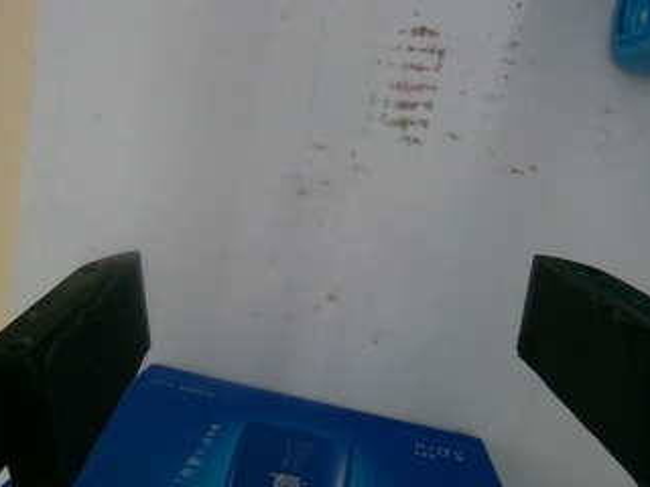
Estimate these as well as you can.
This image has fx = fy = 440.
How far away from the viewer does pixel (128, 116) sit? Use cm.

Roughly 29.9 cm.

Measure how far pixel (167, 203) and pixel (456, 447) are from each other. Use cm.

Roughly 25.6 cm.

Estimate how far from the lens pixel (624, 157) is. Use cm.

Roughly 28.4 cm.

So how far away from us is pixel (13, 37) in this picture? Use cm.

Roughly 31.1 cm.

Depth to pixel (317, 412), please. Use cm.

Roughly 30.4 cm.

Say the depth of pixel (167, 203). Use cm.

Roughly 30.6 cm.

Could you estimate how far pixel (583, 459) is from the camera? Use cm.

Roughly 31.4 cm.

